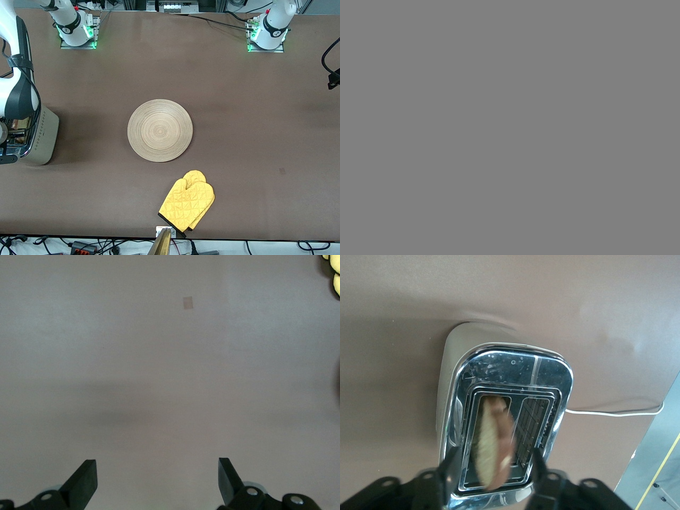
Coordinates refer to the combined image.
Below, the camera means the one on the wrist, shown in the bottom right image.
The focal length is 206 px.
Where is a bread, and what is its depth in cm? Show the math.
Location: (491, 440)
Edges: (493, 396), (493, 489)
Apparent size = 489 − 396 = 93 px
True size ≈ 10.8 cm
Depth = focal length × true size / apparent size = 206 × 10.8 / 93 = 23.9 cm
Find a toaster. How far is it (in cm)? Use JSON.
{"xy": [546, 376], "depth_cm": 24.2}
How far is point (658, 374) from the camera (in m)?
0.592
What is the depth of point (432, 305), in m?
0.335
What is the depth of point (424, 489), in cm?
10.3
